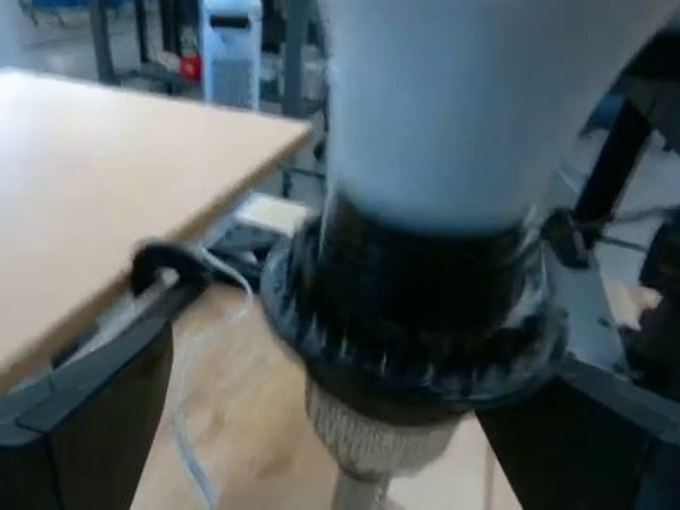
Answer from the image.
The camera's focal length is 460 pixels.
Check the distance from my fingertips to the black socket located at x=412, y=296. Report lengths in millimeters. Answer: 42 millimeters
